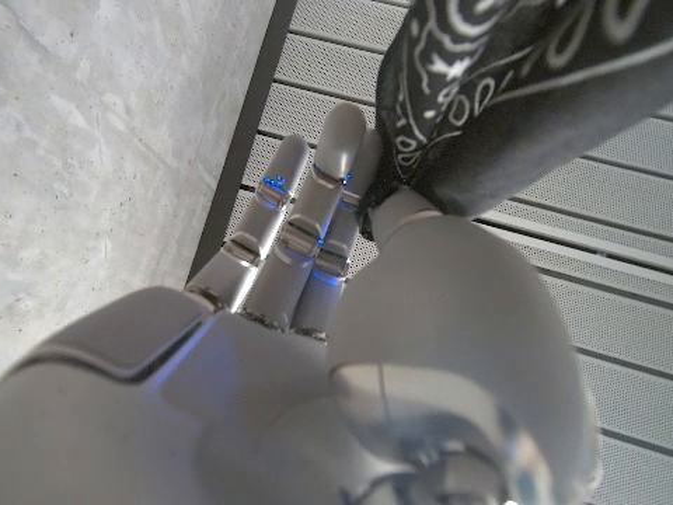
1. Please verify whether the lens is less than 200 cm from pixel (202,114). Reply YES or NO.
YES
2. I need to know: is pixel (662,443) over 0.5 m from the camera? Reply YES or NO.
YES
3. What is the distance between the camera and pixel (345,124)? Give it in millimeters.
Estimated at 111 mm.
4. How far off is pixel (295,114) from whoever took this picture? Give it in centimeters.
I'd estimate 113.6 cm.
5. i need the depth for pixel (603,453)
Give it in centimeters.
94.0 cm.
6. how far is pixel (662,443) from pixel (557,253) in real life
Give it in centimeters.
~57.3 cm
